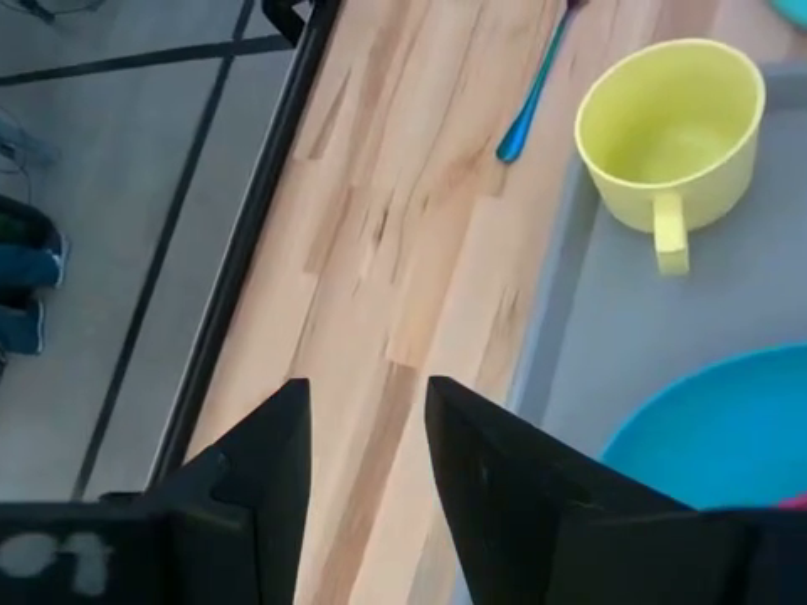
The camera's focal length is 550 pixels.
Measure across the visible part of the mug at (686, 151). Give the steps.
Actual span ≈ 10.5 cm
Opposite edges: (594, 84), (743, 193)
Apparent span = sqrt((743 - 594)^2 + (193 - 84)^2) = 185 px
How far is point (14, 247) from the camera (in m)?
2.54
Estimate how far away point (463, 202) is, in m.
0.45
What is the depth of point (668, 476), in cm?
31.3
